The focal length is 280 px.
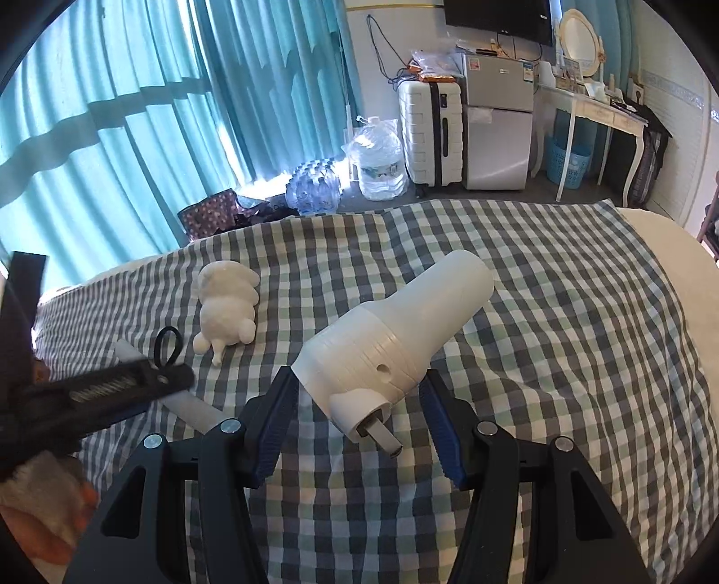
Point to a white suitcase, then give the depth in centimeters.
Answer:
(430,135), 112.5 centimeters

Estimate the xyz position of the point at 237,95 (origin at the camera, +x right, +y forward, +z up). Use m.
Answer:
(-0.765, 1.250, 1.289)

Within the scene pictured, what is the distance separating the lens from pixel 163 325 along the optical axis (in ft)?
0.671

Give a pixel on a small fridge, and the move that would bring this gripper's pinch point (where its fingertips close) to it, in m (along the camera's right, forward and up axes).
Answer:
[497, 117], offset (0.674, 0.881, 0.939)

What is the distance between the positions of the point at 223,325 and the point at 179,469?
0.129 metres

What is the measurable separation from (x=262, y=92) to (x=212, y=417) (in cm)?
184.9

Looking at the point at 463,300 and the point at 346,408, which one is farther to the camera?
the point at 463,300

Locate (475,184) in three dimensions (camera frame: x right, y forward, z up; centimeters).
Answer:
(63.5, 132.5, 64.0)

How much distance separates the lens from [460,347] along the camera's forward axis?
15.4cm

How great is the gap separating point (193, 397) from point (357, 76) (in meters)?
1.711

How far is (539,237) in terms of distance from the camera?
194 mm

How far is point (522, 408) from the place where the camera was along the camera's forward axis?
0.121 meters

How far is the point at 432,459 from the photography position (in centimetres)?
11.7

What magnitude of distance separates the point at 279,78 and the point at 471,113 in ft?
3.723

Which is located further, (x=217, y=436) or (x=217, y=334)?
(x=217, y=334)

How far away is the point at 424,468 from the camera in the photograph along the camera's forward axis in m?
0.114

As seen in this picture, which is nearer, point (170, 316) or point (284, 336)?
point (284, 336)

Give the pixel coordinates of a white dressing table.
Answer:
(593, 108)

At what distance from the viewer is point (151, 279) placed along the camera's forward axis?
240 mm

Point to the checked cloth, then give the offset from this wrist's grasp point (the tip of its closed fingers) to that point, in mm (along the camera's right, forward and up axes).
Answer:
[561,337], offset (128, 13, 13)

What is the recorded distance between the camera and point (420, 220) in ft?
0.716

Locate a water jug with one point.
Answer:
(377, 158)
